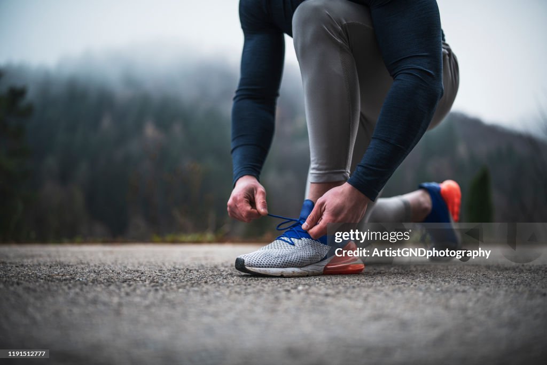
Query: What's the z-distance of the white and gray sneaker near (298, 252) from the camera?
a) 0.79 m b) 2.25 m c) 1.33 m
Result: c) 1.33 m
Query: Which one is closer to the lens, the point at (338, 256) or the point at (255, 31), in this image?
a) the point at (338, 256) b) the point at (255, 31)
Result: a) the point at (338, 256)
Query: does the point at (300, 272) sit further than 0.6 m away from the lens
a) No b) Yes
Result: b) Yes
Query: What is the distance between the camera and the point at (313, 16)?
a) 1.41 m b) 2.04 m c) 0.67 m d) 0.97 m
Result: a) 1.41 m
